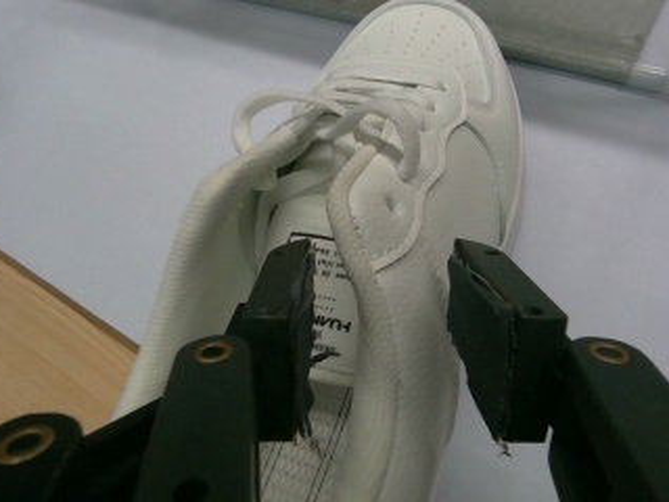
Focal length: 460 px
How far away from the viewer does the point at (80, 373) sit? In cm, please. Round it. 24
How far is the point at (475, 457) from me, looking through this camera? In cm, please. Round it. 17
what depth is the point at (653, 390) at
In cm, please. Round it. 6
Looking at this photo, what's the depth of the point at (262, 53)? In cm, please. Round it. 32
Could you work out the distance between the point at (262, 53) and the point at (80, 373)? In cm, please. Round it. 23
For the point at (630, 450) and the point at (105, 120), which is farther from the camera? point at (105, 120)
